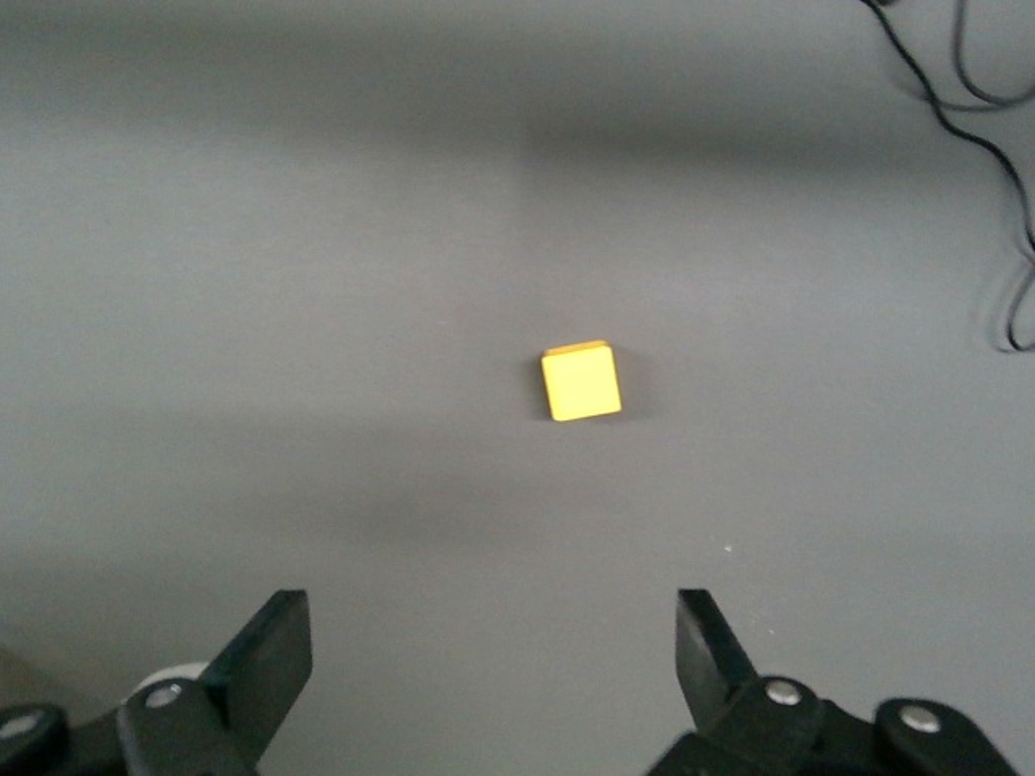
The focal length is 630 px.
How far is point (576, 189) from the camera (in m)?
0.50
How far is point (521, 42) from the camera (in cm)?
48.1
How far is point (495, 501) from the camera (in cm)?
54.6
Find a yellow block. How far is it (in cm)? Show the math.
Pixel: (579, 372)
Edge pixels: (575, 345), (587, 416)
Size in pixels = √((587 - 575)² + (416 - 345)²) = 72 px
True size ≈ 5.4 cm
Distance = focal length × true size / size in pixels = 630 × 5.4 / 72 = 47.2 cm
